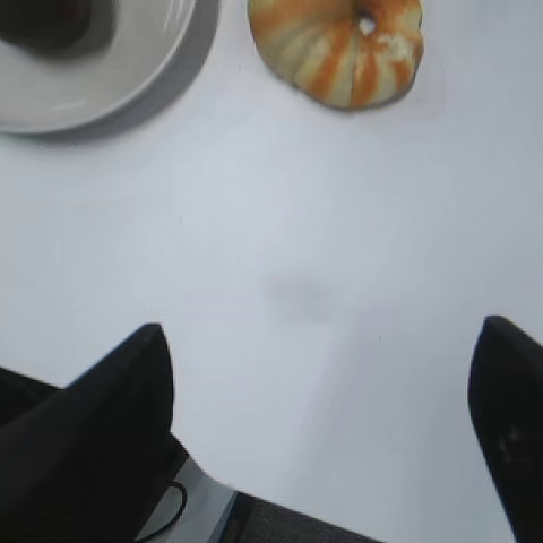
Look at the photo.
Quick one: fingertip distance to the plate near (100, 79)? 27.9 cm.
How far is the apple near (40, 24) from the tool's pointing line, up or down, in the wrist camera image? Up 6.0 cm.
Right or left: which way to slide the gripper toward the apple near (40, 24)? Left.
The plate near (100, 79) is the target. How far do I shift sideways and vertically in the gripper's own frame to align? Left 12.8 cm and up 2.9 cm.
